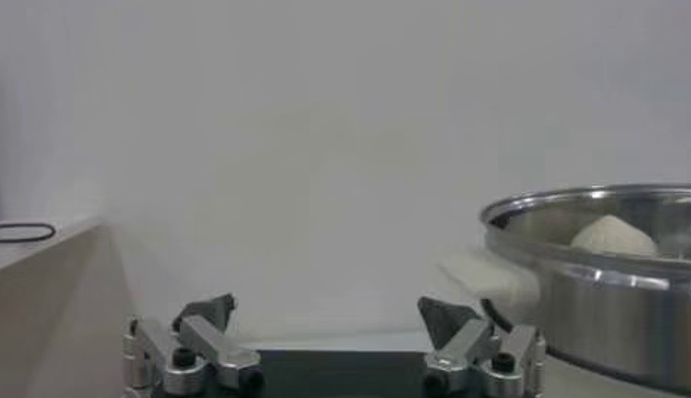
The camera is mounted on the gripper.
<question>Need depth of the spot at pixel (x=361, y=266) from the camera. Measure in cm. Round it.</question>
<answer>71 cm</answer>
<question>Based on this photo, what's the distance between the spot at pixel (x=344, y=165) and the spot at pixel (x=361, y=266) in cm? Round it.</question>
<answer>15 cm</answer>
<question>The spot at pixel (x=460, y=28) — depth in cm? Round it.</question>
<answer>67 cm</answer>
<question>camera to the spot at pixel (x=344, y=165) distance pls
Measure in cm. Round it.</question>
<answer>69 cm</answer>
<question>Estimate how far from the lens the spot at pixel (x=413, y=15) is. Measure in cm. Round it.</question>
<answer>67 cm</answer>
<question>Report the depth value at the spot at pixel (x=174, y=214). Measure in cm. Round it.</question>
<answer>70 cm</answer>
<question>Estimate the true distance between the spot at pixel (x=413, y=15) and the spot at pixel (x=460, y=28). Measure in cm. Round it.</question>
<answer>7 cm</answer>
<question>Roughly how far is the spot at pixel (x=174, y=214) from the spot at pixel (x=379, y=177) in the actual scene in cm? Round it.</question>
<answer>30 cm</answer>
